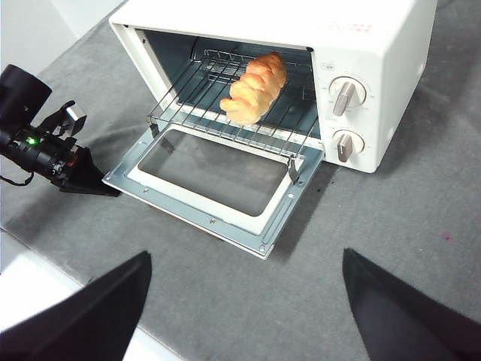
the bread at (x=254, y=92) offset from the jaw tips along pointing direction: 33 centimetres
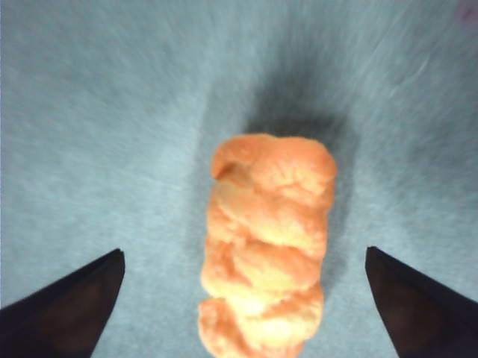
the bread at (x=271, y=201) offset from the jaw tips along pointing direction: 2 centimetres
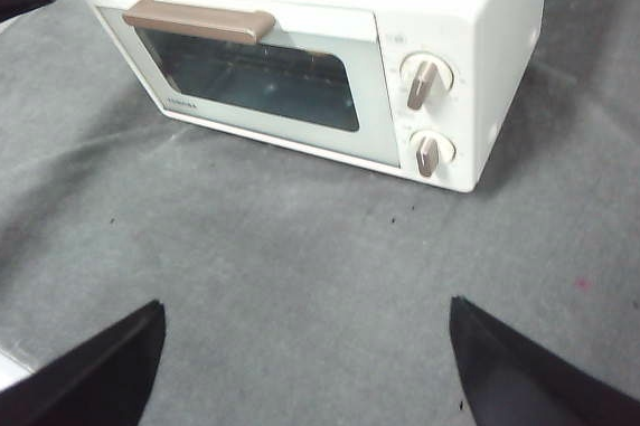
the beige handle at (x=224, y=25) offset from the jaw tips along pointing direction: 28 centimetres
